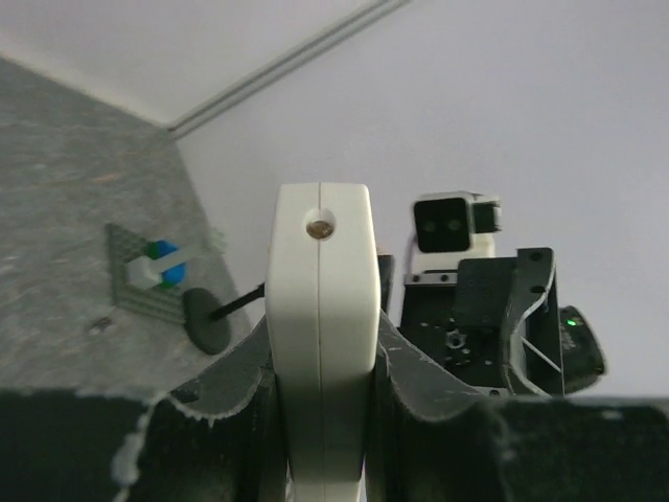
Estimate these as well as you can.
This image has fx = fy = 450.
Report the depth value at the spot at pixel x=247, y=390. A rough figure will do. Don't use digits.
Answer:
eight centimetres
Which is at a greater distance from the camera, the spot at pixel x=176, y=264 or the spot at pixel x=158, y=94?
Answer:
the spot at pixel x=158, y=94
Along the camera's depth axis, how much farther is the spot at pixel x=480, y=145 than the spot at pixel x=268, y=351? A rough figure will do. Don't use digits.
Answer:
seventy-three centimetres
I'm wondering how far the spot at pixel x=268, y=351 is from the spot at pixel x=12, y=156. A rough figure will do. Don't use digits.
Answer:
fifty-eight centimetres
